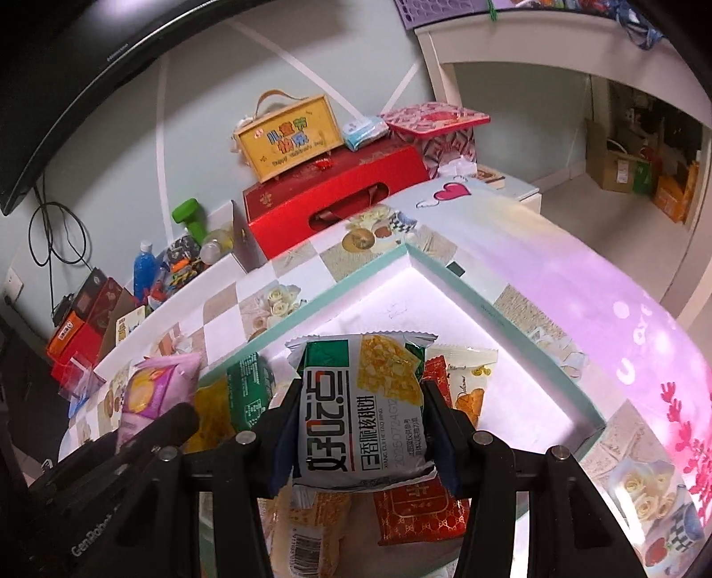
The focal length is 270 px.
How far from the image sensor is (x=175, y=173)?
47.0cm

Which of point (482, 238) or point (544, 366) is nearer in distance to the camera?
point (544, 366)

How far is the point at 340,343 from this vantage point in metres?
0.11

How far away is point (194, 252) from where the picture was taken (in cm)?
53.8

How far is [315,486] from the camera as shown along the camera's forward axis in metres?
0.08

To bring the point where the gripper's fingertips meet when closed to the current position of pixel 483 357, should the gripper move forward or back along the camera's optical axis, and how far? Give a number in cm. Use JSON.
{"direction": "forward", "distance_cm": 4.3}

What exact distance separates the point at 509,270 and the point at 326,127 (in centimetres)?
47.6

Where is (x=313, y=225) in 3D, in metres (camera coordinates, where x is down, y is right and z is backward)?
(-0.148, -0.079, -0.437)

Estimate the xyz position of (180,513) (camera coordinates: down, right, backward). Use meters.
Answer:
(0.052, -0.047, -0.045)

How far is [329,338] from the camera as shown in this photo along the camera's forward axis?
11.5 centimetres

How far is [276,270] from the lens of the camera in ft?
1.14

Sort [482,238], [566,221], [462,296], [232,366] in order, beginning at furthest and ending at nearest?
1. [566,221]
2. [482,238]
3. [232,366]
4. [462,296]

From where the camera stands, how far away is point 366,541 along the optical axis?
0.13 metres

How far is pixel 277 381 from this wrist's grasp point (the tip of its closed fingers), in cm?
13.8

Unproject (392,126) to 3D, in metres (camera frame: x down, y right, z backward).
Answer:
(-0.381, 0.065, -0.460)

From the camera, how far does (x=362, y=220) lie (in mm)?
360

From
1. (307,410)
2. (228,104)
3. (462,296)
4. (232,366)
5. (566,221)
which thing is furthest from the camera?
(566,221)

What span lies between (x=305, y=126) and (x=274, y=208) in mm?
216

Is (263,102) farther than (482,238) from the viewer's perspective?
Yes

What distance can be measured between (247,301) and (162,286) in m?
0.34

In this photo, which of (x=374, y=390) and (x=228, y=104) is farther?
(x=228, y=104)

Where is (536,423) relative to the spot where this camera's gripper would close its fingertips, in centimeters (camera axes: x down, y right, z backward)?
(3.6, 11.5, -1.4)

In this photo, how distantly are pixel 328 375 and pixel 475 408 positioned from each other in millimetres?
100

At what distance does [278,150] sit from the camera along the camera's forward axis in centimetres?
46.9

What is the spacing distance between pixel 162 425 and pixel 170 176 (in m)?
0.63

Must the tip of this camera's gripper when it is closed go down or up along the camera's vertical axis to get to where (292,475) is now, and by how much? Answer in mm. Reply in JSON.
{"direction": "down", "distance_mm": 22}

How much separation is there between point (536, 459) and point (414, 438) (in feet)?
0.15
